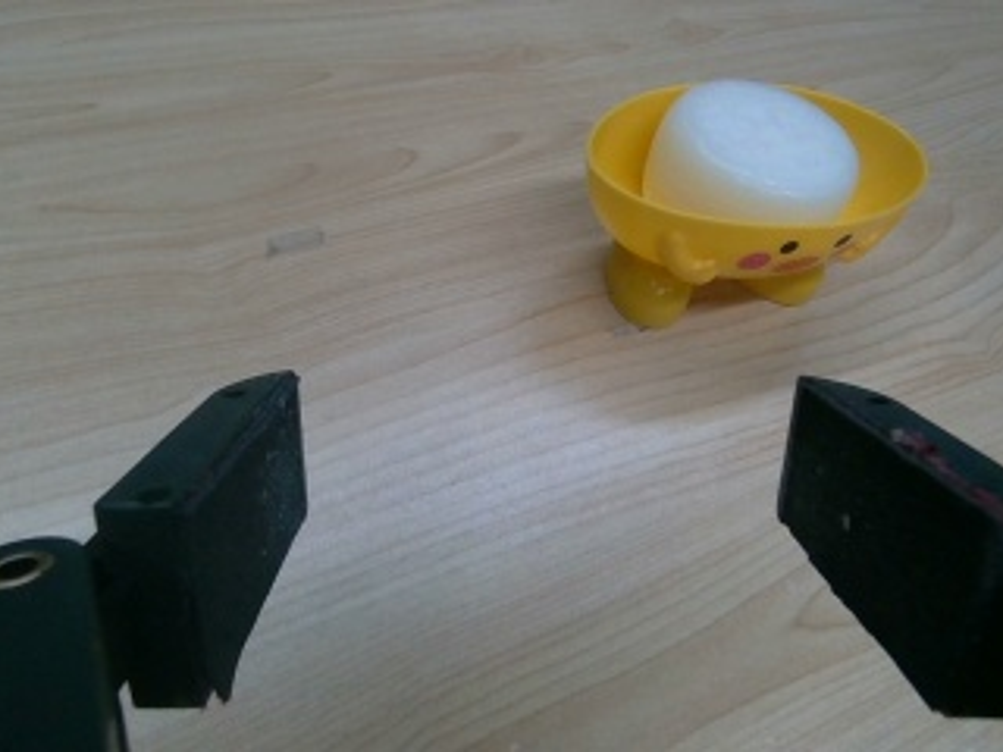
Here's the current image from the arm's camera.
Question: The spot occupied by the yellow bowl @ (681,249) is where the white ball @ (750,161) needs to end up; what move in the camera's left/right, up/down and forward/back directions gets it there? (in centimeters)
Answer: left 2.1, down 2.7 and forward 0.1

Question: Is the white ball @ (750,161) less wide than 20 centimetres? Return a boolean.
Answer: True

